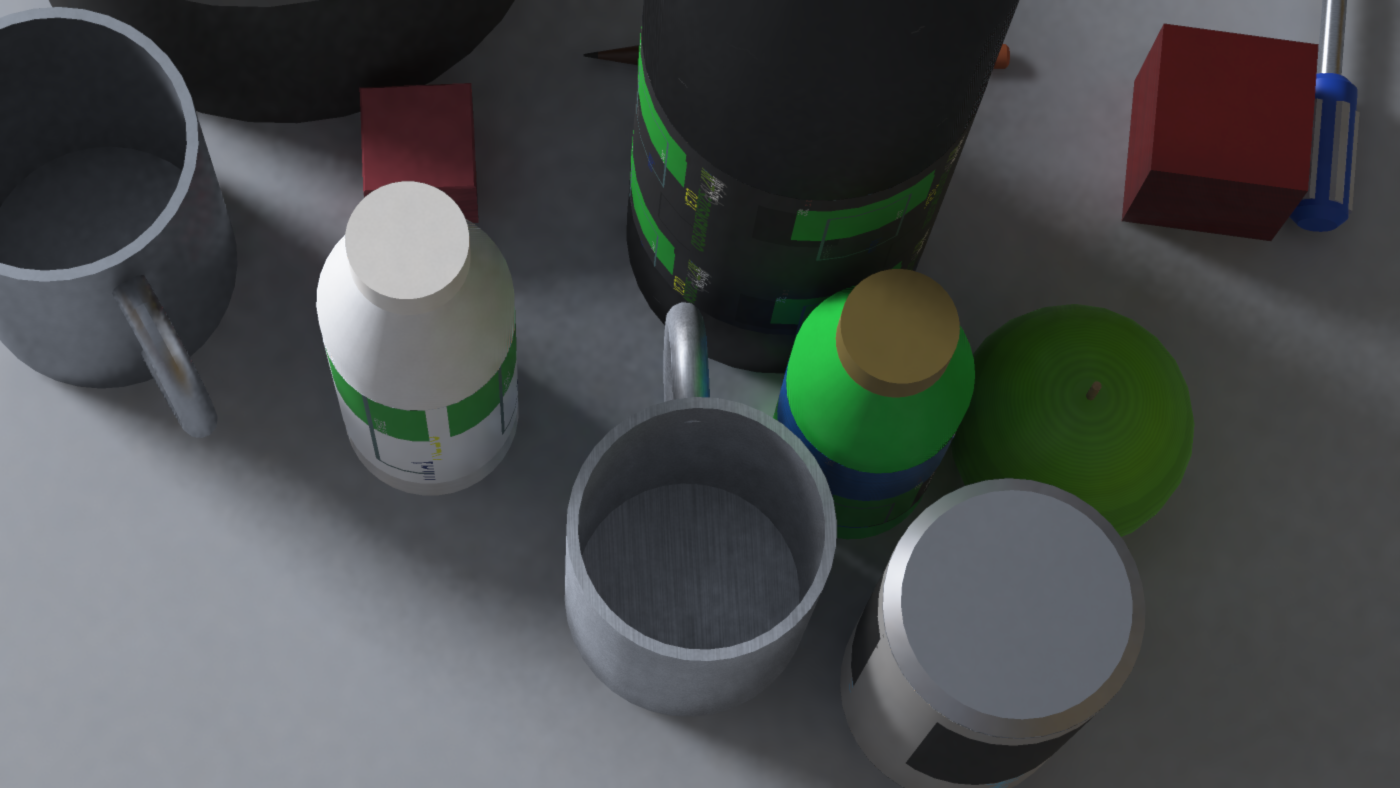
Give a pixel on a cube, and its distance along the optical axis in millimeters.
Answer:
(421, 140), 865 millimeters

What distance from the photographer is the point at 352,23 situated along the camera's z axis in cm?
83.1

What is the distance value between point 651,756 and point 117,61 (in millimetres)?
245

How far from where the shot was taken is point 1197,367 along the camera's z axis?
89.2cm

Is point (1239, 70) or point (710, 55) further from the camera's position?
point (1239, 70)

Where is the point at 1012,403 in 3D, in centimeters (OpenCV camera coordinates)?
(8.6, 0.3, 82.5)

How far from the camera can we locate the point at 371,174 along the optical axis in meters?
0.861

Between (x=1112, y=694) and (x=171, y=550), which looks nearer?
(x=1112, y=694)

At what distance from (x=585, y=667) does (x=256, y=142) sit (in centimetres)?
18.7

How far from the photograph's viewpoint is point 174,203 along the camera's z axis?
2.566 ft

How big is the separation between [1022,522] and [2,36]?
29.9 cm

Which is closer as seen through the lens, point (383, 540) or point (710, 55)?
point (710, 55)

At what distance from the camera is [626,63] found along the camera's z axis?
2.970 ft

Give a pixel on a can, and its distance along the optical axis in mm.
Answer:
(991, 636), 742 mm

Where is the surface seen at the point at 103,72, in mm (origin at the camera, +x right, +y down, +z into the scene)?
(-165, -89, 831)

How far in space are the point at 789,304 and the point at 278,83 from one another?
6.55 inches

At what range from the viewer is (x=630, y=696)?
847 mm

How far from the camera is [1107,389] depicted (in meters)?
0.822

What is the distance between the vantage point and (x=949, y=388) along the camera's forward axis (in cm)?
77.3
